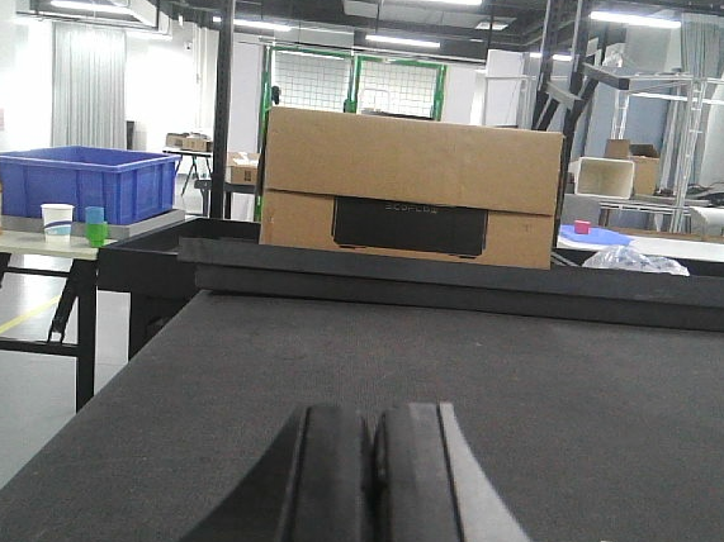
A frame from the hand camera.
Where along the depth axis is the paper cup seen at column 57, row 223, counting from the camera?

About 137.3 cm from the camera.

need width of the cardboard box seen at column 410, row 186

20.9 cm wide.

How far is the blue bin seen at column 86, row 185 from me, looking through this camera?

Its depth is about 143.7 cm.

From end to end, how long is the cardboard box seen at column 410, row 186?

around 45.5 cm

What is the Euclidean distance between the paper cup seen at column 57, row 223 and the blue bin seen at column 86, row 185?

Around 11.7 cm.

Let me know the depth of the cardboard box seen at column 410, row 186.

95.2 cm.

